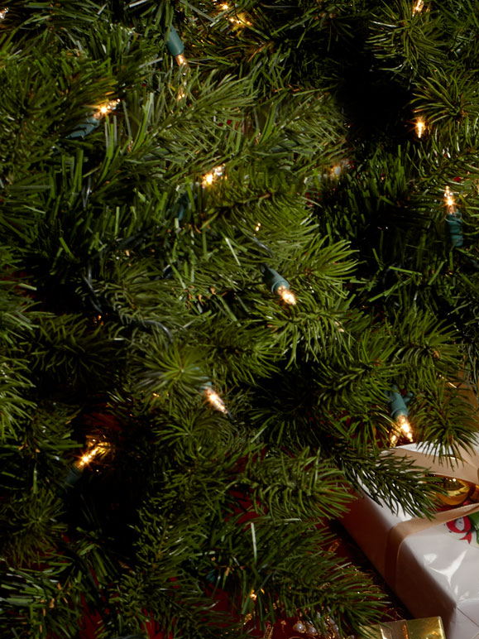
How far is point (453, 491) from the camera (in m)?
2.512
